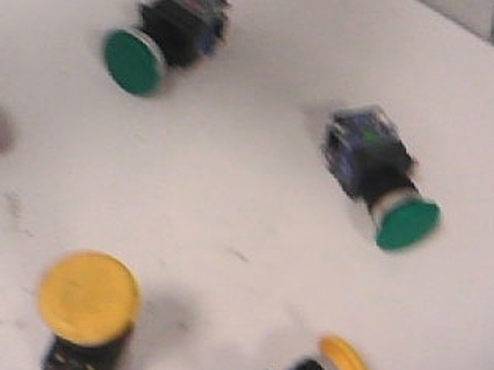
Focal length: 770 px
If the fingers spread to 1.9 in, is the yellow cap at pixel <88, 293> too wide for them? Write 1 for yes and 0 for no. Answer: 0
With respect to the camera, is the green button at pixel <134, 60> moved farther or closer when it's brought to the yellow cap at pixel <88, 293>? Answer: closer
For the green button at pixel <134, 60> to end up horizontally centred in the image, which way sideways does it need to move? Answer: right
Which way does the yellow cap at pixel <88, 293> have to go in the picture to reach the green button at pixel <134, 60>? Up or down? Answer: up
